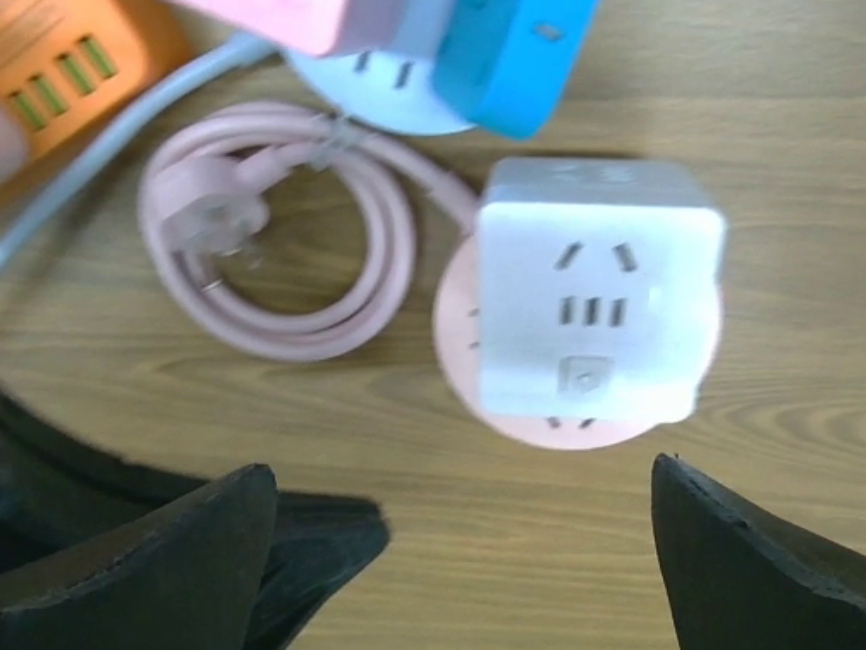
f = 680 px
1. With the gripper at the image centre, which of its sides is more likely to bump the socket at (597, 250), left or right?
Right
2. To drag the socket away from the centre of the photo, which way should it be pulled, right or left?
Right
